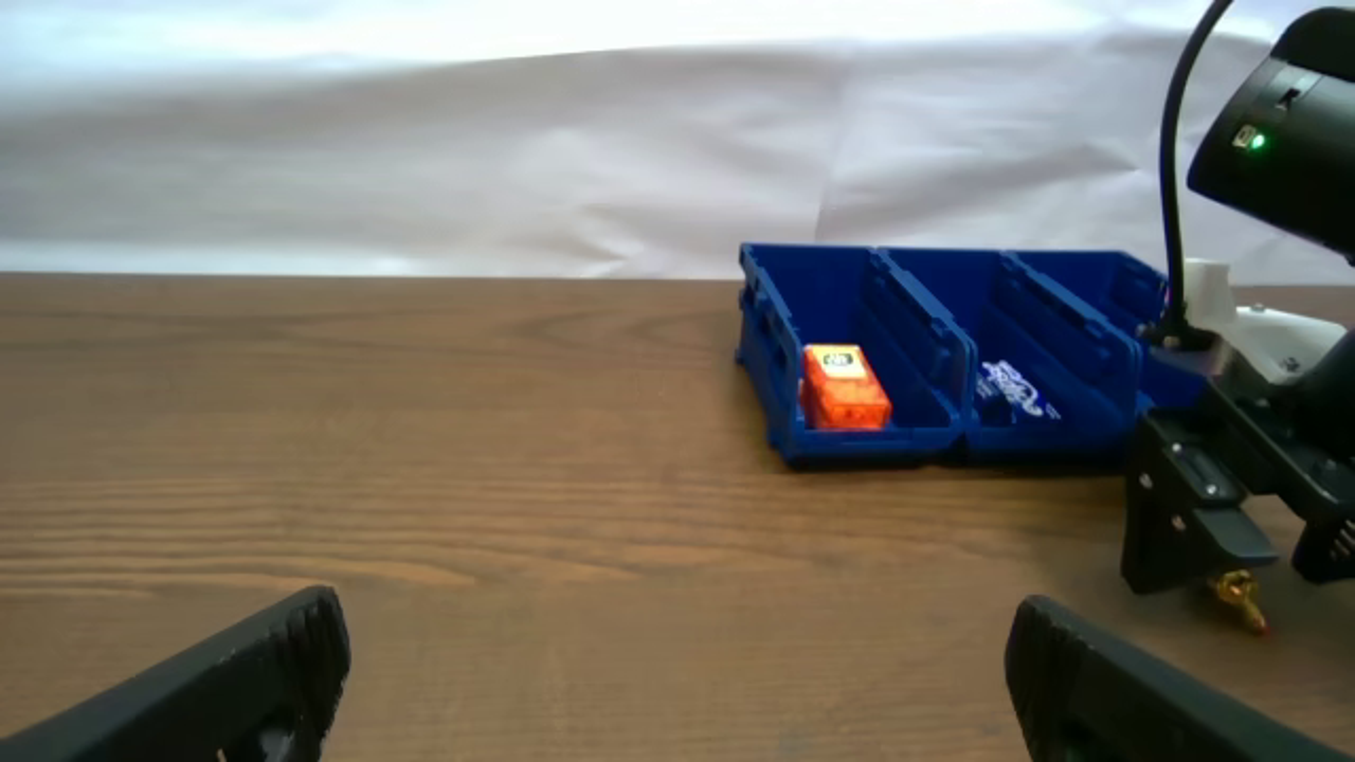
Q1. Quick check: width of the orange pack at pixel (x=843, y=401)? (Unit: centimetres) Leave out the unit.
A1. 4.4

